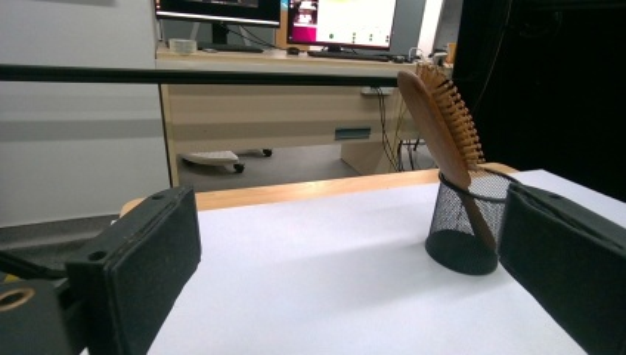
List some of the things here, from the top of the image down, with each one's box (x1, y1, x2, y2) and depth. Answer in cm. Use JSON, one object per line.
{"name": "computer monitor", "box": [286, 0, 397, 52], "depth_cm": 176.0}
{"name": "beige office desk", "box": [156, 46, 416, 186], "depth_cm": 139.3}
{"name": "wooden hairbrush", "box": [397, 64, 496, 250], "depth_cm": 27.6}
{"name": "office chair", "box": [182, 148, 273, 173], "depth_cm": 199.8}
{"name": "black mesh pen holder", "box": [425, 169, 517, 275], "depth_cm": 33.9}

